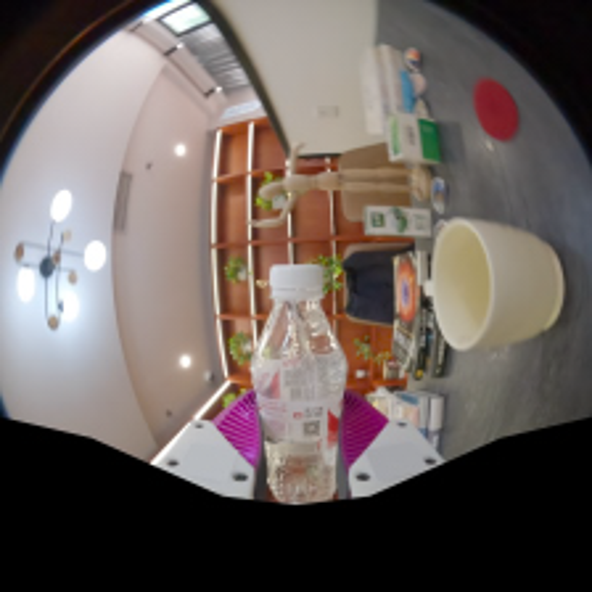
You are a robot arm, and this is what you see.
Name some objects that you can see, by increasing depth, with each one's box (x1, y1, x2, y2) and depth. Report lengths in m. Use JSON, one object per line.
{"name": "green and white box", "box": [386, 114, 441, 164], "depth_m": 0.267}
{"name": "wooden mannequin figure", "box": [251, 145, 410, 227], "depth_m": 0.375}
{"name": "green and white box", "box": [365, 206, 431, 238], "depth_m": 0.376}
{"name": "green potted plant", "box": [256, 172, 285, 211], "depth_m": 2.175}
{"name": "green potted plant", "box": [309, 254, 344, 293], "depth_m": 2.199}
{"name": "green potted plant", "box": [222, 388, 248, 410], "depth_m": 2.286}
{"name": "wooden shelf", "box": [211, 119, 415, 394], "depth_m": 2.287}
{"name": "green potted plant", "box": [225, 256, 248, 283], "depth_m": 2.433}
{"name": "green potted plant", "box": [354, 336, 391, 365], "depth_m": 2.456}
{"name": "green potted plant", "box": [227, 333, 254, 365], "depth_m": 2.536}

